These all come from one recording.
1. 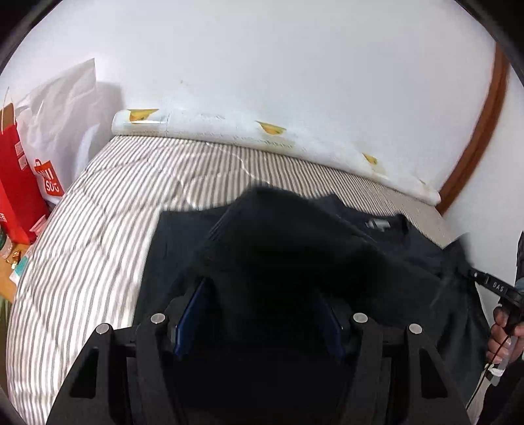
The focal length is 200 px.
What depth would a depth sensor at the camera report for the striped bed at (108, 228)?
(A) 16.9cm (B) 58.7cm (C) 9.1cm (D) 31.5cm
(A)
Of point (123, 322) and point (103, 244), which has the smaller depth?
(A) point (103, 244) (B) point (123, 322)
(B)
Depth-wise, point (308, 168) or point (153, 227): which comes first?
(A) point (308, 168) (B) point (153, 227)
(B)
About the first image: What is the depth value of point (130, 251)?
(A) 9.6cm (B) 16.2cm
(B)
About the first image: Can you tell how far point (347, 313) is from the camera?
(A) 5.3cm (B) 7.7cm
(B)
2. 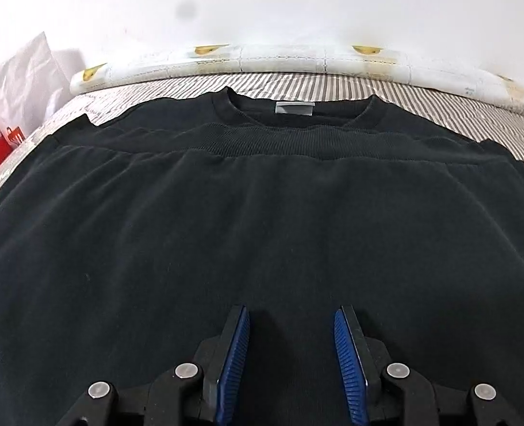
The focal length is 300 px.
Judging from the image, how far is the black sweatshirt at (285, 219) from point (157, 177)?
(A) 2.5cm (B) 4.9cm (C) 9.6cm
(C)
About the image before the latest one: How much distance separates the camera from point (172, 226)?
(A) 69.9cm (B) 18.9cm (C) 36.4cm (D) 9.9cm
(B)
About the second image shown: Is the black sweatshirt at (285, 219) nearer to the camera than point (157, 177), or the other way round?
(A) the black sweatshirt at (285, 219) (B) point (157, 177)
(A)
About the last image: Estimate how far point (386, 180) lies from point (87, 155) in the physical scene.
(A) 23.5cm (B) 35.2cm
(A)
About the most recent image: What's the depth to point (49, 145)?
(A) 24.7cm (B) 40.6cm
(A)
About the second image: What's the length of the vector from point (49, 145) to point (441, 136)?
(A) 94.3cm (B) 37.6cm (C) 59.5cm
(B)
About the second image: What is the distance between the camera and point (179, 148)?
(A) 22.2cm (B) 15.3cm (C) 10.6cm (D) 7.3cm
(A)
